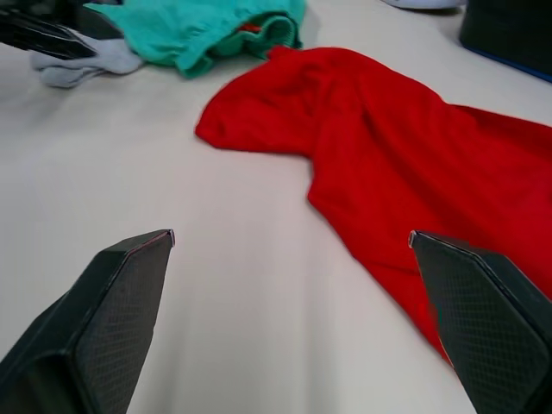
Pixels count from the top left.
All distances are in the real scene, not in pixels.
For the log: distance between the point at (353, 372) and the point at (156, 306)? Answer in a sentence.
The straight-line distance between the point at (353, 372) and the point at (156, 306) is 5.4 inches.
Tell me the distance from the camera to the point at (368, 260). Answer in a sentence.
Looking through the camera, the point at (368, 260) is about 9.2 inches away.
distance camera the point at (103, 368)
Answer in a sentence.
From where the picture was taken, the point at (103, 368) is about 2.4 inches away.
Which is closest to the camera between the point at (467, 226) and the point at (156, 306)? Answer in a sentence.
Between the point at (467, 226) and the point at (156, 306), the lens is nearest to the point at (156, 306).
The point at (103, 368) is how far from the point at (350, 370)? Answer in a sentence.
Measured point to point, the point at (350, 370) and the point at (103, 368) are 6.2 inches apart.
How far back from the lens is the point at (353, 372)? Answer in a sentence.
The picture puts the point at (353, 372) at a depth of 7.3 inches.
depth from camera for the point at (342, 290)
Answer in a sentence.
Judging by eye, the point at (342, 290) is 8.7 inches from the camera.
